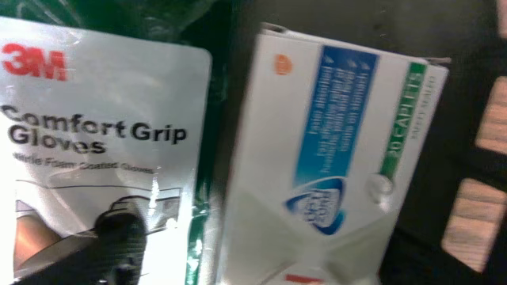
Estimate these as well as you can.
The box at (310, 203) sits 3.3 centimetres from the gripper's fingertips.
